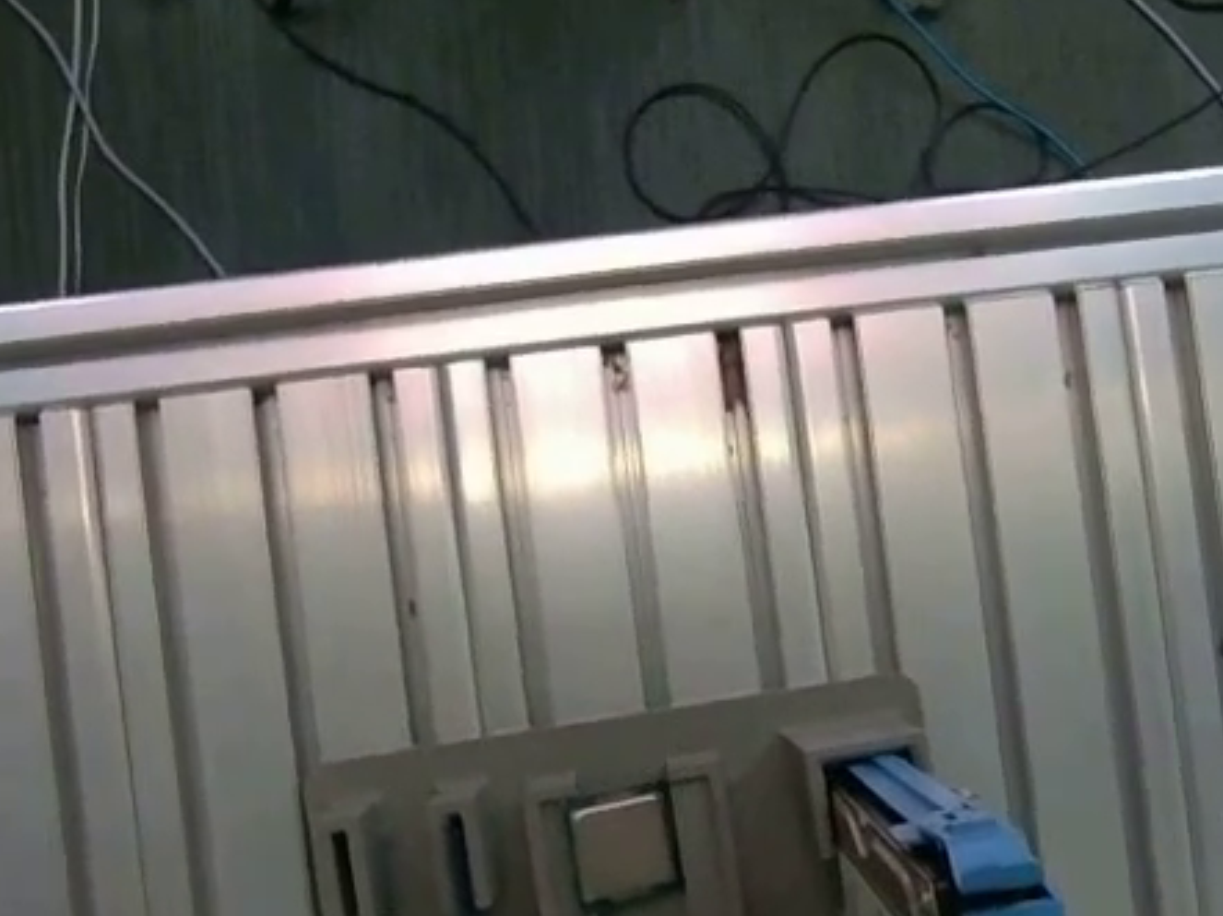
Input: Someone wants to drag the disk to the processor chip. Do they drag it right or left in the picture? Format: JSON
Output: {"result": "left"}
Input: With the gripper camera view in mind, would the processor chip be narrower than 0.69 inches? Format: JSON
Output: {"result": false}
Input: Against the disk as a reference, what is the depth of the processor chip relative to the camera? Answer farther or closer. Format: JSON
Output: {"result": "farther"}
